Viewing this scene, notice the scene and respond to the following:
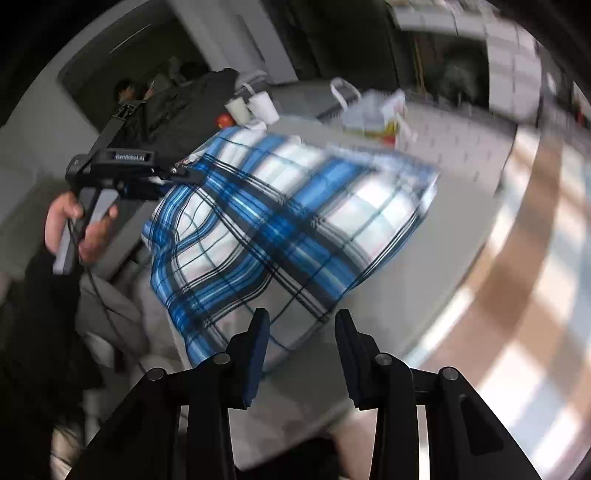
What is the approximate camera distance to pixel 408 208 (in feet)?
0.517

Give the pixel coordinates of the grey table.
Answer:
(462, 177)

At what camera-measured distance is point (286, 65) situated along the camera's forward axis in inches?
65.55

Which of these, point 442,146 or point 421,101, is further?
point 421,101

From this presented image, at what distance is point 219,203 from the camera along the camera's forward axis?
0.204 metres

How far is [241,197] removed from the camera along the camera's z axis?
0.195 m

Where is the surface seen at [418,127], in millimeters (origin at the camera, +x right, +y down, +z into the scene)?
(599, -651, 933)

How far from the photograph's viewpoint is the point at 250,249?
0.170 metres

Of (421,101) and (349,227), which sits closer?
(349,227)

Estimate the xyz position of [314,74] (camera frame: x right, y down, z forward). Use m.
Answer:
(0.115, -1.655, 1.616)

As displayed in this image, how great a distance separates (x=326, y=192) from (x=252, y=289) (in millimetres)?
91

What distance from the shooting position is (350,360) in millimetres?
82

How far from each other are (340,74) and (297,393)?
2045 millimetres

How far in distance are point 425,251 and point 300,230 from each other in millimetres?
101

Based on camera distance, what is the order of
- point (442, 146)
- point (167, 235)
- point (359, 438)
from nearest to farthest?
1. point (359, 438)
2. point (167, 235)
3. point (442, 146)

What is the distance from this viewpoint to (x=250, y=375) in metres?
0.073

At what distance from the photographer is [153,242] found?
0.771ft

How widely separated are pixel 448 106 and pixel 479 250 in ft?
4.715
